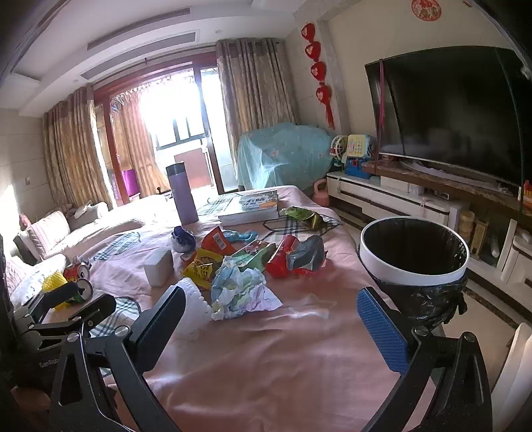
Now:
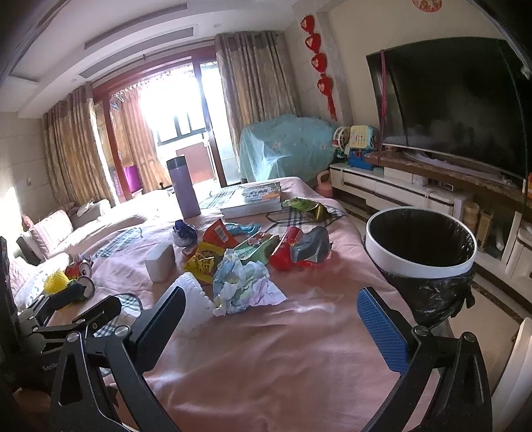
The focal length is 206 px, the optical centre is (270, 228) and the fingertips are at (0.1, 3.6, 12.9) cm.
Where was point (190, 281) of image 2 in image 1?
[189, 286]
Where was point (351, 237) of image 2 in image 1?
[346, 246]
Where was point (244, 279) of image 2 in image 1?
[242, 285]
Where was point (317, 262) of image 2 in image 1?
[312, 270]
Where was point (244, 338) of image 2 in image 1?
[242, 341]
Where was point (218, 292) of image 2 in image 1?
[216, 297]
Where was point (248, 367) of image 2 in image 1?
[246, 369]
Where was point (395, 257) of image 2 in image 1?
[388, 265]
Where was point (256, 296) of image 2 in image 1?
[253, 302]
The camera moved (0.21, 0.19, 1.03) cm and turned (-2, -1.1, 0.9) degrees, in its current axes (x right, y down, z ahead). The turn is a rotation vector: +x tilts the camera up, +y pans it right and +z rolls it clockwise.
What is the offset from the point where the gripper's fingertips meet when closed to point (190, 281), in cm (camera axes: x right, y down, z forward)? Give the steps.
In image 1: (189, 286)
Lens distortion: small
Corrected for the turn = (189, 286) rotated by (2, 1.1, -0.9) degrees = (195, 279)
Shift in x = 195 - 190 = 5 px, too small to triangulate
Depth by eye ≈ 22.4 cm
Right of the camera ≈ -9.4 cm
Down from the camera ≈ 6.2 cm
From the fingertips = (right, down, depth) - fingertips = (-9.4, 6.2, 22.4) - (0.1, 3.6, 12.9) = (-9.5, 2.6, 9.5) cm
Between the fingers? no
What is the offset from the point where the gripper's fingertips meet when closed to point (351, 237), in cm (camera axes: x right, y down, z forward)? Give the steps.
In image 1: (346, 246)
Lens distortion: small
Corrected for the turn = (346, 246) rotated by (2, 1.1, -0.9) degrees = (351, 238)
Shift in y = 238 - 237 = 1 px, too small to triangulate
Depth by eye ≈ 33.1 cm
Right of the camera ≈ 13.9 cm
Down from the camera ≈ 1.5 cm
From the fingertips = (right, down, depth) - fingertips = (13.9, 1.5, 33.1) - (0.1, 3.6, 12.9) = (13.8, -2.1, 20.2) cm
Between the fingers? no
